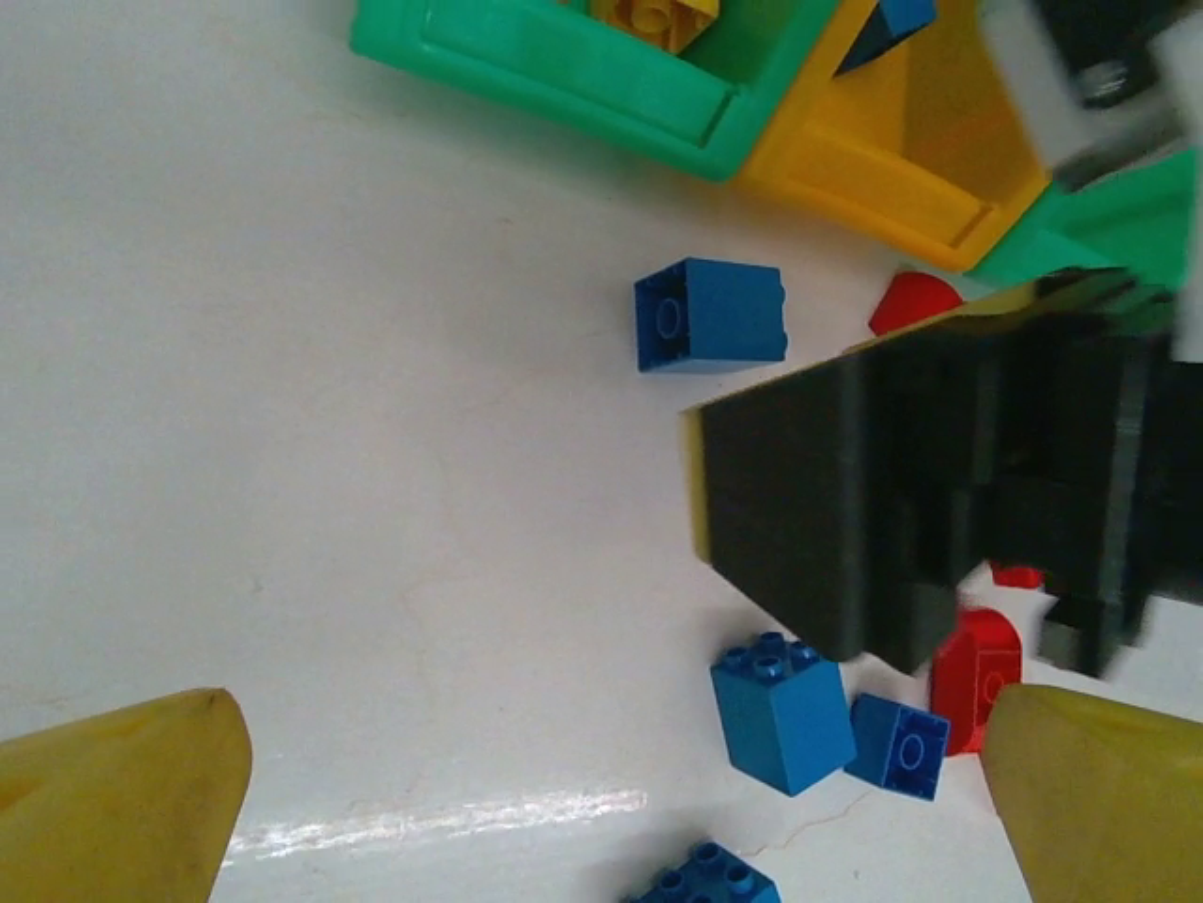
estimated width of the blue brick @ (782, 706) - 4.4 centimetres
